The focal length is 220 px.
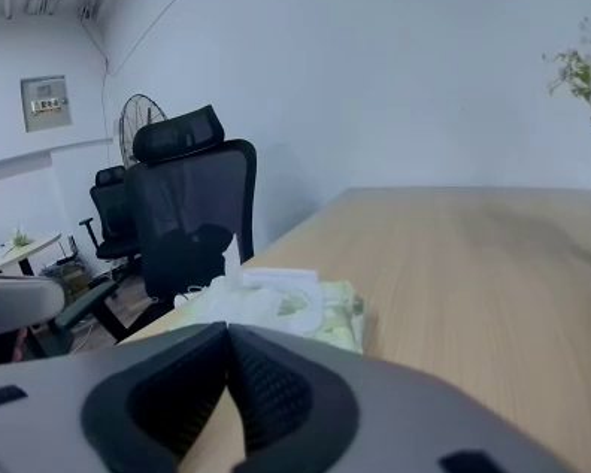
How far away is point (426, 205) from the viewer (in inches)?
23.03

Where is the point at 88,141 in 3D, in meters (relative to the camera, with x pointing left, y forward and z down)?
(2.017, 1.519, -0.953)

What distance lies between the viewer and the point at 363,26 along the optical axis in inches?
25.28

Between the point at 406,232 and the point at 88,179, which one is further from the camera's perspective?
the point at 88,179

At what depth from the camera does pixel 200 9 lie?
0.844m

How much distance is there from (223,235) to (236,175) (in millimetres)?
209

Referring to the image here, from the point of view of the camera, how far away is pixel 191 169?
0.696 metres

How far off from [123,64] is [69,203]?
4.823 feet

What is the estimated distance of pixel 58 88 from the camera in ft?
3.677

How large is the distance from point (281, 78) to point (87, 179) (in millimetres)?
2157

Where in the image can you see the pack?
(287, 302)

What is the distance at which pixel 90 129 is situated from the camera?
1.502 metres

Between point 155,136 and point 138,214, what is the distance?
303 mm

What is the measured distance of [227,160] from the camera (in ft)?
2.296

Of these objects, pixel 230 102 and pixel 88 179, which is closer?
pixel 230 102

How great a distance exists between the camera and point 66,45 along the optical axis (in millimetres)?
1022

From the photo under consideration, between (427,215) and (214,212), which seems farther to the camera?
(214,212)

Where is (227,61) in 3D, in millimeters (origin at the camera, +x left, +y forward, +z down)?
(305, 930, -903)
